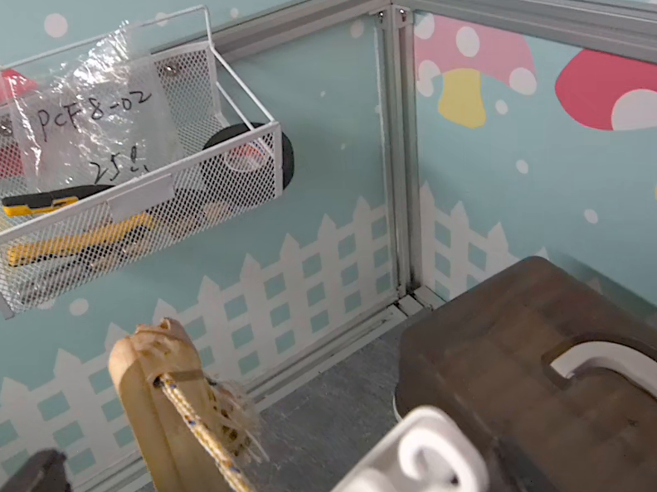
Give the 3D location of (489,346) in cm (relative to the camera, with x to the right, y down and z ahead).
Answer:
(12.6, 7.2, 47.7)

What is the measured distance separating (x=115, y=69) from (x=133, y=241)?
0.13 meters

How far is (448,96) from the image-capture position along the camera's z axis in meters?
0.66

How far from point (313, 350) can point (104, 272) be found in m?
0.45

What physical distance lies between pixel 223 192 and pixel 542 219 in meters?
0.36

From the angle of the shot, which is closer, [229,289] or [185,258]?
[185,258]

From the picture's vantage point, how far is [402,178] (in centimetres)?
77.1

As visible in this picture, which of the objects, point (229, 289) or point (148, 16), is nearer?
point (148, 16)

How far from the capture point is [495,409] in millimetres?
437

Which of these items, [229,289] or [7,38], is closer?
[7,38]

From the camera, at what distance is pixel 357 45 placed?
65.5 centimetres

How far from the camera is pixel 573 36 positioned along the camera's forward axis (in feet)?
1.58

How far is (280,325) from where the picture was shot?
79.6 centimetres

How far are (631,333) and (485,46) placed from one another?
0.29 metres

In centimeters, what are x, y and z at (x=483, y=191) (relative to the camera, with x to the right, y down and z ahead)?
(18.0, -6.5, 68.7)

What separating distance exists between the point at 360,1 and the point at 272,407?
469 millimetres

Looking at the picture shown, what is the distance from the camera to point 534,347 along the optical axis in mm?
473

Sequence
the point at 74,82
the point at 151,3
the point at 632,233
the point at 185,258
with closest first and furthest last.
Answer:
the point at 74,82 → the point at 151,3 → the point at 632,233 → the point at 185,258

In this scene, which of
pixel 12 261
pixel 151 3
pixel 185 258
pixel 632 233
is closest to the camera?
pixel 12 261

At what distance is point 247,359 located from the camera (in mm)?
787

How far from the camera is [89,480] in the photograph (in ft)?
2.35

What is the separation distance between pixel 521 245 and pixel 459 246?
104mm

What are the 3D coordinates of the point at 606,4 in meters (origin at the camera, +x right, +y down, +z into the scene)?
(0.222, -0.184, 0.459)
